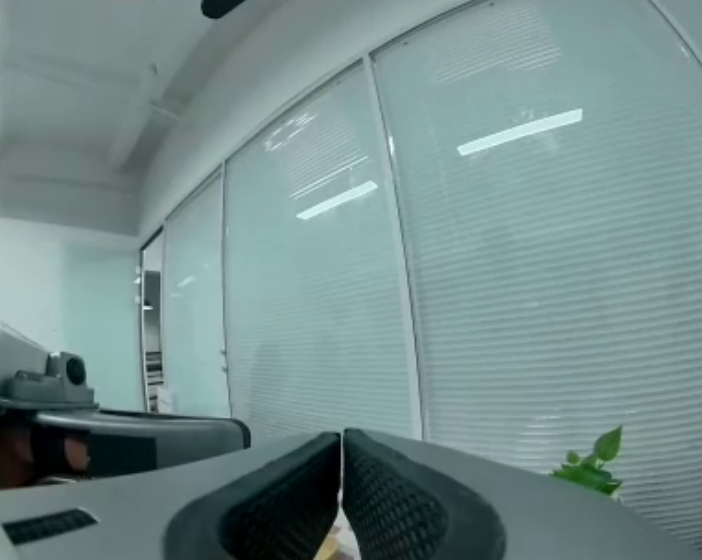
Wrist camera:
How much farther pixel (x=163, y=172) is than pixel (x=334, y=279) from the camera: 1297 millimetres.
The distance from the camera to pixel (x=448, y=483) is 59 millimetres.
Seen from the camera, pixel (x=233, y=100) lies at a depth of 1642 millimetres.
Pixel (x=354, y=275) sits 974 millimetres from the camera.
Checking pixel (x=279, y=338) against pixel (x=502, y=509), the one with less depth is pixel (x=502, y=509).
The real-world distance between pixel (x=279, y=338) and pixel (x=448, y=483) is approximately 1169 millimetres.
